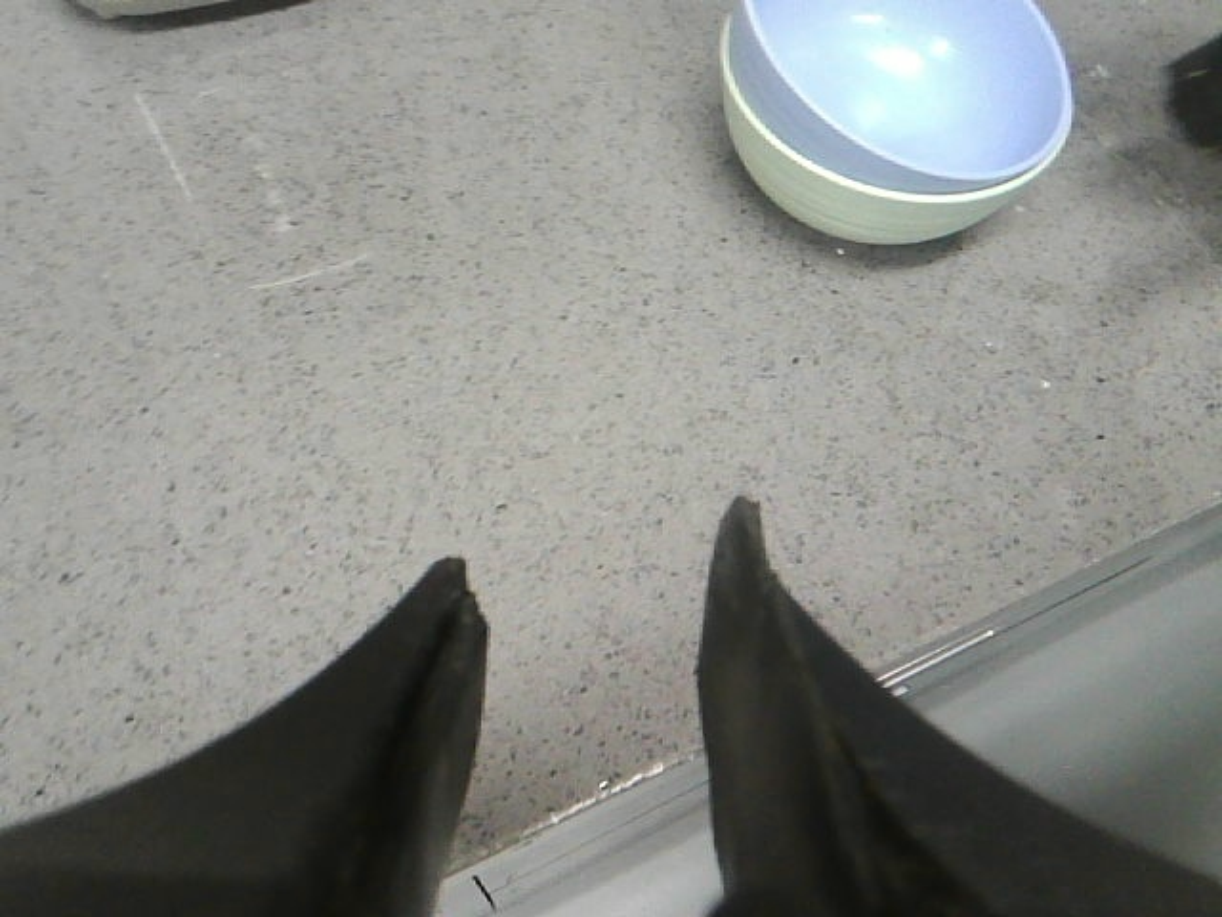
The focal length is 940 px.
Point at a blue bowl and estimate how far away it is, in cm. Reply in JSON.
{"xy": [923, 96], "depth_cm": 40.8}
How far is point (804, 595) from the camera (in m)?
0.311
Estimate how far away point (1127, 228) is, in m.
0.403
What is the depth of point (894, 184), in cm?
32.9
